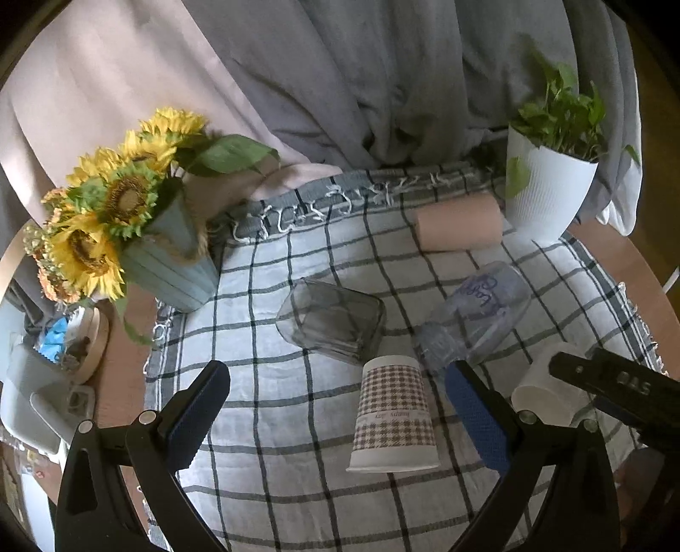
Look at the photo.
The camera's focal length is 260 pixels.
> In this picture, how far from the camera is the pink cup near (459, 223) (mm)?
285 mm
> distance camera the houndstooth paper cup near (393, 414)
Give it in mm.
168 mm
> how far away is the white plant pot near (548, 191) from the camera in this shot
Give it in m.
0.233 m
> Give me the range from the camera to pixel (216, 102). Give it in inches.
10.6 in
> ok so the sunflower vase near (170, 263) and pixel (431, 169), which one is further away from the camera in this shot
Pixel (431, 169)
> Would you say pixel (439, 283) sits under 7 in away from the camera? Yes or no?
No
